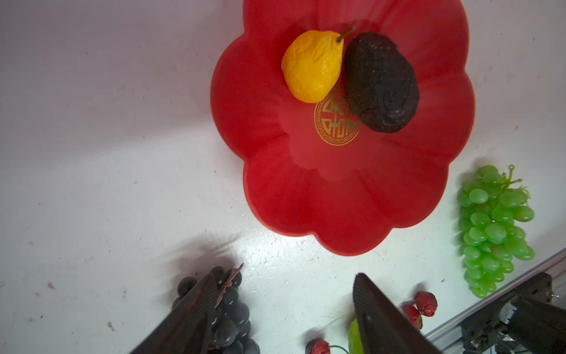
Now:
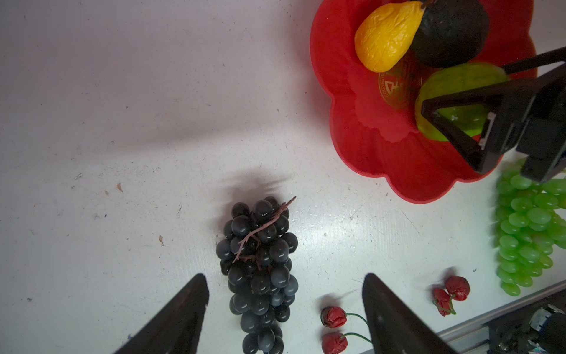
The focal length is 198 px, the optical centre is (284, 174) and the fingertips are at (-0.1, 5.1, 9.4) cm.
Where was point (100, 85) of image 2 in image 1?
out of view
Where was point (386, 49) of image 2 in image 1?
[310, 84]
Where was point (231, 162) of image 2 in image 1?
[172, 234]
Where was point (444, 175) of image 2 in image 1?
[382, 221]
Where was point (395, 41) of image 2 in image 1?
[318, 75]
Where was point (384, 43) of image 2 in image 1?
[306, 78]
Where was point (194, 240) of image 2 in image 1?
[147, 317]
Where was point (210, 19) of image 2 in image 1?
[115, 88]
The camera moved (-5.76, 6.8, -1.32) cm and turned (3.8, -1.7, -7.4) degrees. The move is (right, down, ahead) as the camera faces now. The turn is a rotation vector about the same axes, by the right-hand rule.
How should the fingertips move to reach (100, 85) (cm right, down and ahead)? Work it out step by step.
In image 1: out of view, so can't triangulate
Depth by eye: about 18.3 cm
Right of the camera: about -17.0 cm
Down from the camera: about -7.6 cm
From the fingertips = (right, down, depth) - fingertips = (-17.0, -7.6, 18.3) - (-0.1, 5.1, 9.4) = (-16.9, -12.7, 8.9) cm
Would closing now pinch that exact spot? no
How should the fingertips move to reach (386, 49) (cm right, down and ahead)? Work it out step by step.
In image 1: (310, 84)
Lens distortion: small
Without the rotation = (310, 84) rotated by (-3.8, 1.7, 7.4) degrees = (326, 103)
Parallax in x = 326 - 386 = -60 px
Pixels from centre = 326 - 284 = 42 px
Depth = (focal length * move right - pixels from centre * move ahead) / parallax = (198 * (-5.76) - 42 * (-1.32)) / (-60) = (-1140.48 - (-55.44)) / (-60) = -1085.04 / (-60) = 18.1 cm
Right of the camera: about 9.4 cm
Down from the camera: about -10.7 cm
From the fingertips = (right, down, depth) - fingertips = (9.4, -10.7, 18.1) - (-0.1, 5.1, 9.4) = (9.5, -15.8, 8.7) cm
Would closing now pinch that exact spot? no
